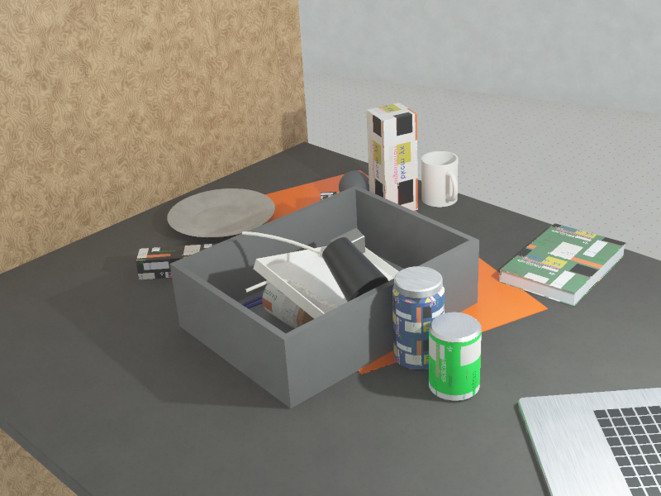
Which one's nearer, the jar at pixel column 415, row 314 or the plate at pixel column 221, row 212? the jar
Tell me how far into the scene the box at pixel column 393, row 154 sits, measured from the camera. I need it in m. 1.78 metres
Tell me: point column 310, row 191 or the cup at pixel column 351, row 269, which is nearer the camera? the cup at pixel column 351, row 269
